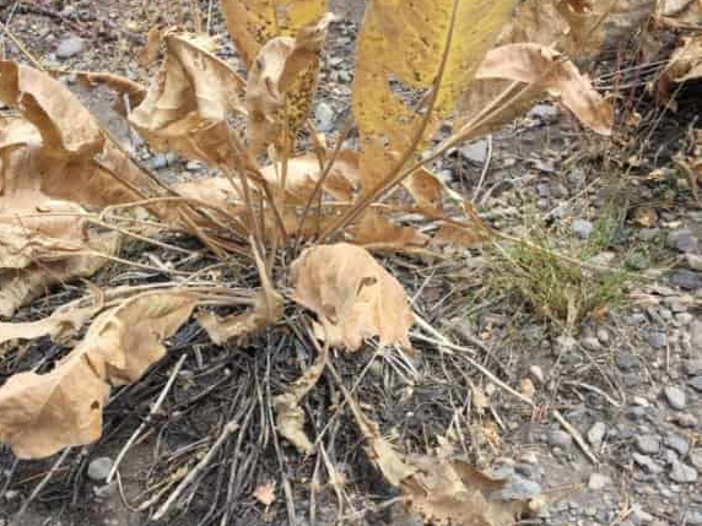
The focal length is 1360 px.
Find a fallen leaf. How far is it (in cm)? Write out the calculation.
Pixel: (351, 296)
Opposite edges: (298, 256), (410, 346)
Size in the image = sqrt((410 - 298)^2 + (346 - 256)^2) = 144 px
Physical size ≈ 10.8 cm
Distance from the camera = focal length * physical size / size in the image = 1360 * 10.8 / 144 = 102.0 cm
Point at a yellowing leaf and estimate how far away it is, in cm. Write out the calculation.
Pixel: (85, 377)
Opposite edges: (4, 443), (188, 296)
Size in the image = sqrt((188 - 4)^2 + (443 - 296)^2) = 236 px
Physical size ≈ 17.1 cm
Distance from the camera = focal length * physical size / size in the image = 1360 * 17.1 / 236 = 98.5 cm
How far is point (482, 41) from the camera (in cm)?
101.8
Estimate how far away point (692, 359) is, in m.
1.28
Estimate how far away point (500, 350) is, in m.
1.28
